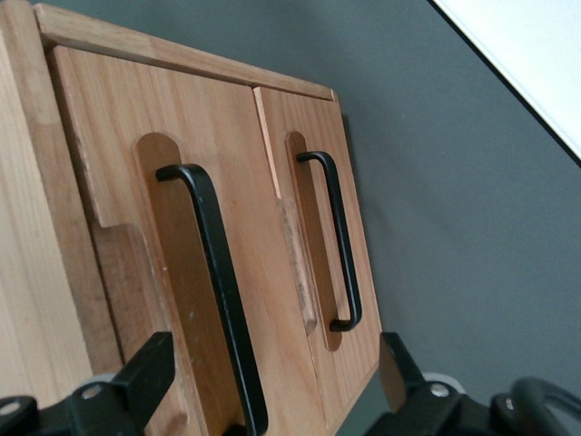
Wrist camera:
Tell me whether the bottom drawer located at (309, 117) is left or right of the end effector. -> right
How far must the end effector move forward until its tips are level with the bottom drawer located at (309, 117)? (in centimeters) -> 21.5 cm
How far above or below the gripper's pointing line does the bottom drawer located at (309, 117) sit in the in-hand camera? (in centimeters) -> 12.8 cm up
